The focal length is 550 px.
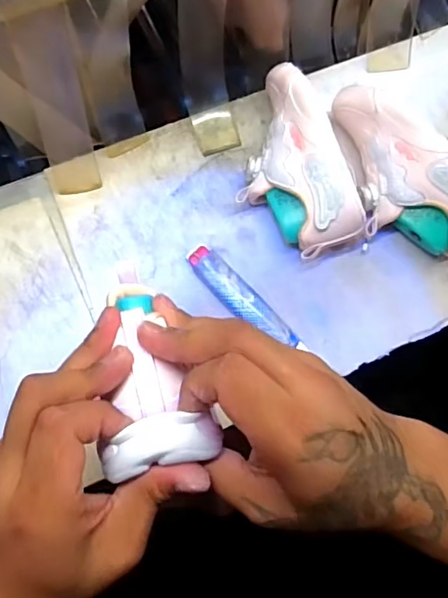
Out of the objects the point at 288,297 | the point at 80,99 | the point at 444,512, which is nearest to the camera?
the point at 444,512

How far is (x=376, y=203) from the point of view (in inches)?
19.97

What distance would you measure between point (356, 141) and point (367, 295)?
150 millimetres

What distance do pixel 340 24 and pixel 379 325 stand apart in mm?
317

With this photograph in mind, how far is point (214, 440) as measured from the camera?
304mm

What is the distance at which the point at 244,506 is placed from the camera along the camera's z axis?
30.4 cm

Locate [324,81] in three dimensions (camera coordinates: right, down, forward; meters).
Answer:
(0.111, -0.239, 0.583)

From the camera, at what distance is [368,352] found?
504mm

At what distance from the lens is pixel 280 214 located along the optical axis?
49.9 centimetres

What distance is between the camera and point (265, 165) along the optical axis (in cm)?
50.0

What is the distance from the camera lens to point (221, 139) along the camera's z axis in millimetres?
552

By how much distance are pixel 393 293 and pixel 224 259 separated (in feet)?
0.515

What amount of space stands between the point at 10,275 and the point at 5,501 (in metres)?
0.281

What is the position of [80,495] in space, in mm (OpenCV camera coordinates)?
(-69, 92, 270)

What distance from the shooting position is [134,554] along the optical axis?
295 mm

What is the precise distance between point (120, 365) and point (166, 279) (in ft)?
0.750

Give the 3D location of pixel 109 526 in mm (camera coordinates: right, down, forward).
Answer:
(-59, 114, 293)

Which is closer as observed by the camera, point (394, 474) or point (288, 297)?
point (394, 474)

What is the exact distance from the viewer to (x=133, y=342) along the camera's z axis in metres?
0.297

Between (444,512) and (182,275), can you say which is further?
(182,275)

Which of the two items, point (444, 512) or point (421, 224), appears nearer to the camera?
point (444, 512)

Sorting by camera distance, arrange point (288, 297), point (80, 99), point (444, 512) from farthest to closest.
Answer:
point (288, 297) → point (80, 99) → point (444, 512)

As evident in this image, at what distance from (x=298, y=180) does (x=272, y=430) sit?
0.277 meters
